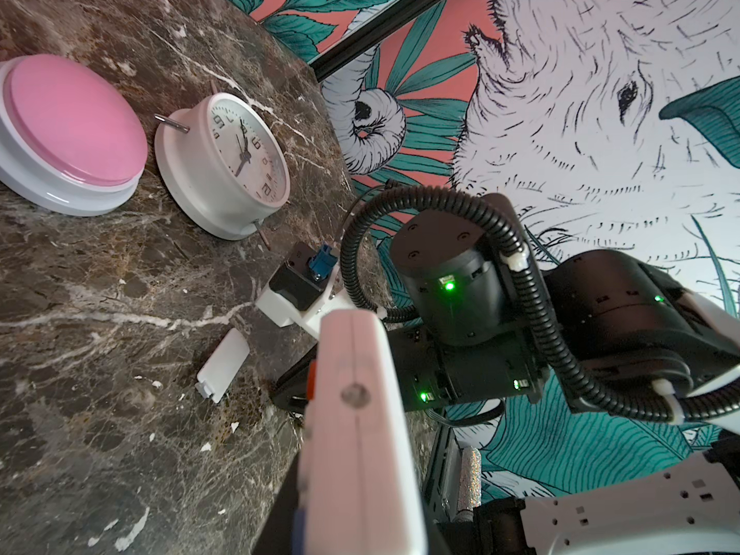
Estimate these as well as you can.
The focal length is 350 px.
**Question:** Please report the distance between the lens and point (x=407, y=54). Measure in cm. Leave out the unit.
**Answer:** 69.3

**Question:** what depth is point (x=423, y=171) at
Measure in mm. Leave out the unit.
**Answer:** 716

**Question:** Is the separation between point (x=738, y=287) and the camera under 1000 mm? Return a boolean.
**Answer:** true

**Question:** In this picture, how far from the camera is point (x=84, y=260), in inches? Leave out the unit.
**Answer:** 7.7

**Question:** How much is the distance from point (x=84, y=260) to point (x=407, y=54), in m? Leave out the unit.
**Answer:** 0.687

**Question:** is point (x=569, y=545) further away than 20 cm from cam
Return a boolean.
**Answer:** true

